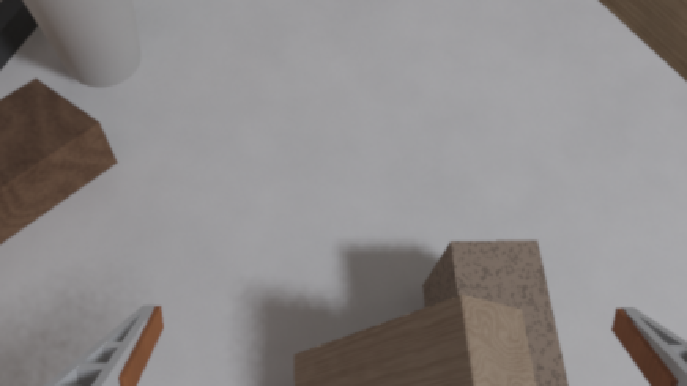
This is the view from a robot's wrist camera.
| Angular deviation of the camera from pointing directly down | 29 deg |
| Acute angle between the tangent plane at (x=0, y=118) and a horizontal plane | 27 deg |
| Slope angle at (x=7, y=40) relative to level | 90 deg |
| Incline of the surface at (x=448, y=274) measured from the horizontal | 89 deg |
